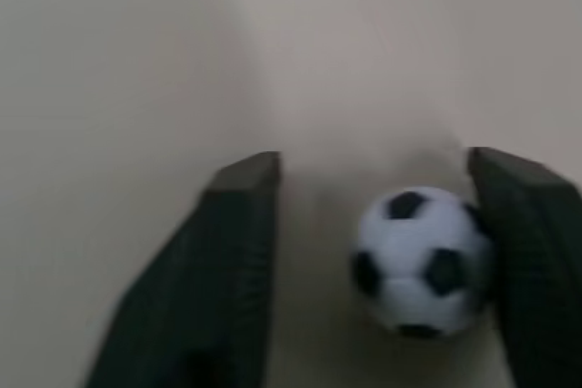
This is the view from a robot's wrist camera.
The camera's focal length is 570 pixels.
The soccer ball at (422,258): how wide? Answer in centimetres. around 2.0 centimetres
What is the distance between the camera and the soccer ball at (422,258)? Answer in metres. around 0.076 metres
